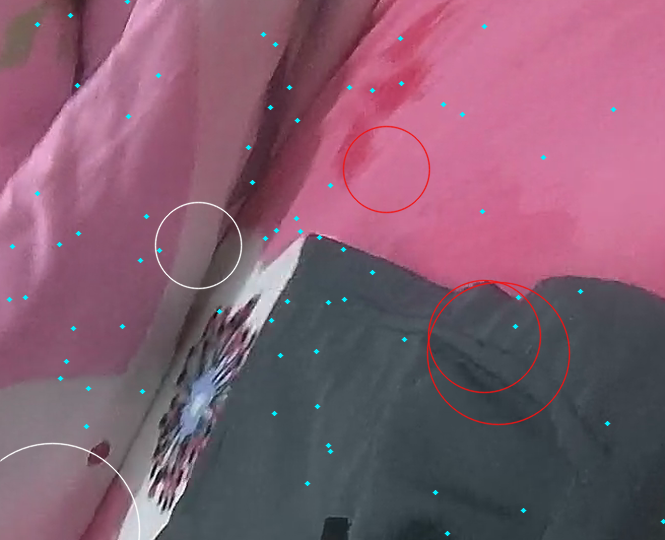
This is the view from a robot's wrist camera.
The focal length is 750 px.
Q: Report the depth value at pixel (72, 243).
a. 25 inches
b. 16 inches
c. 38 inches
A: b
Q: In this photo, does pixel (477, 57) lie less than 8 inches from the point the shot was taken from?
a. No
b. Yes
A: a
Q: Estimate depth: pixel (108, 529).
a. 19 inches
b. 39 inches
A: a
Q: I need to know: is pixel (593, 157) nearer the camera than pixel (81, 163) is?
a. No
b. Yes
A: b
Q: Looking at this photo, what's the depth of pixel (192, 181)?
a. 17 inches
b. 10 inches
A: a
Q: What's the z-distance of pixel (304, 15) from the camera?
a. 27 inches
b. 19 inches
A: b
